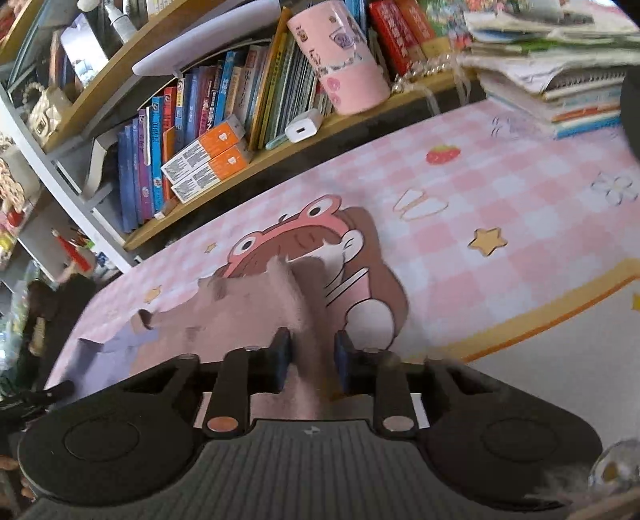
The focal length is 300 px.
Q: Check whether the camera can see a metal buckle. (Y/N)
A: N
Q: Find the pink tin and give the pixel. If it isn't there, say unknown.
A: (340, 64)
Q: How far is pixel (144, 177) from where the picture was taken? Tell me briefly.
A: Roughly 50.8 centimetres.
